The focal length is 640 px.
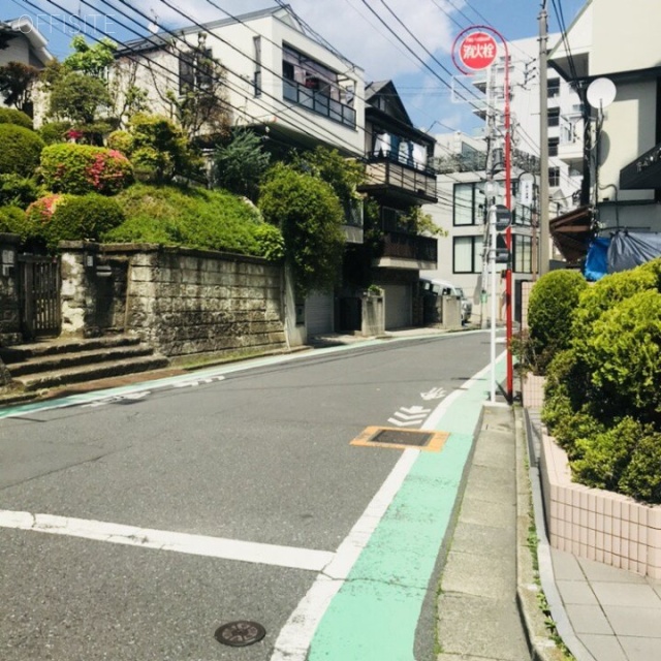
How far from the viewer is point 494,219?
10.2 metres

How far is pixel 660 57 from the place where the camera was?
14.9m

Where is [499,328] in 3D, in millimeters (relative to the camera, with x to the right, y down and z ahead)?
(9361, -86, 35281)

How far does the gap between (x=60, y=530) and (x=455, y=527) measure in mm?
3032

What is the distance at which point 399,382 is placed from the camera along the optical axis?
12.9 m

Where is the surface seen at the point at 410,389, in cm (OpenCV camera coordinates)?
(151, 112, 1198)

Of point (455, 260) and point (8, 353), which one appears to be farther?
point (455, 260)

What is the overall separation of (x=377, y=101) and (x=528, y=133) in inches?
1184

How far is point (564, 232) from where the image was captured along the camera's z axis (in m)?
17.8

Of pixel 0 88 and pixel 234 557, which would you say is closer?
pixel 234 557

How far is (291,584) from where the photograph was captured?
394 centimetres

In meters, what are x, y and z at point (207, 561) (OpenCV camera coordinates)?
(-0.82, 1.54, 4.24)

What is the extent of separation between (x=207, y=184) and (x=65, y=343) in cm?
1080

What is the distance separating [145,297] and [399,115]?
24737 millimetres

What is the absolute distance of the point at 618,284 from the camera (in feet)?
17.1

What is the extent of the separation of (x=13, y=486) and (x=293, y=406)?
483 cm

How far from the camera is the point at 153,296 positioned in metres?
14.9

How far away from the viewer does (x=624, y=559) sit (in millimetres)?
3900

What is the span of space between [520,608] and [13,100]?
27129 mm

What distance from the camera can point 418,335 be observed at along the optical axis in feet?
99.6

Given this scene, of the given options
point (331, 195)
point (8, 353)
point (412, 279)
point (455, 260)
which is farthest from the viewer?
point (455, 260)

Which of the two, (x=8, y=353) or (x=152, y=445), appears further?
(x=8, y=353)

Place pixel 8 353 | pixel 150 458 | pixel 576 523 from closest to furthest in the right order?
pixel 576 523 → pixel 150 458 → pixel 8 353
